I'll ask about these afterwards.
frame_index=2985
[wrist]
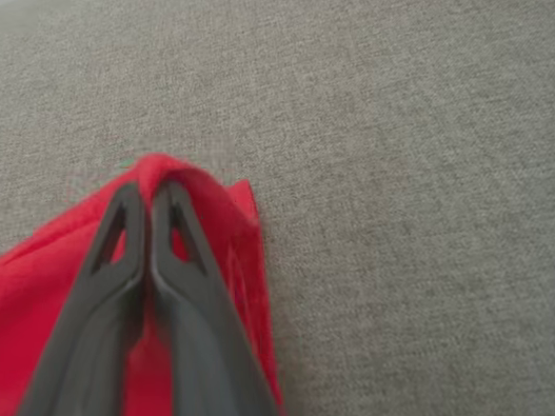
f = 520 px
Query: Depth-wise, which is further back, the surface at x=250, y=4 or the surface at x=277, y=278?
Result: The surface at x=250, y=4
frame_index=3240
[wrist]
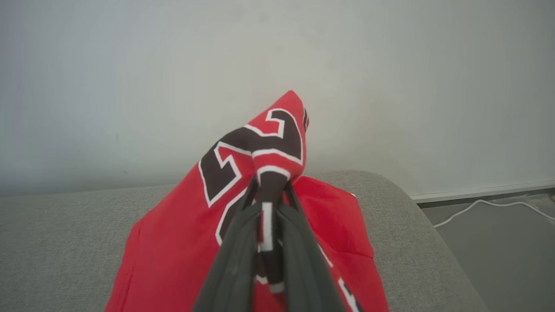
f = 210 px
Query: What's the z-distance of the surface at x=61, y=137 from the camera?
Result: 33.5 centimetres
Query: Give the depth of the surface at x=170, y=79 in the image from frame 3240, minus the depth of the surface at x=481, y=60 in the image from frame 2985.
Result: 12.7 centimetres
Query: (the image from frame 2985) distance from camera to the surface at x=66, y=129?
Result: 19.5 centimetres
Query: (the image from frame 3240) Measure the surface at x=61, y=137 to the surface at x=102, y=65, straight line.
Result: 16.3 centimetres
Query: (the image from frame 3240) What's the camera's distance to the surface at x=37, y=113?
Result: 30.0 centimetres
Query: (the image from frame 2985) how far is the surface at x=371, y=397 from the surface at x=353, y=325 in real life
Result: 1.6 centimetres
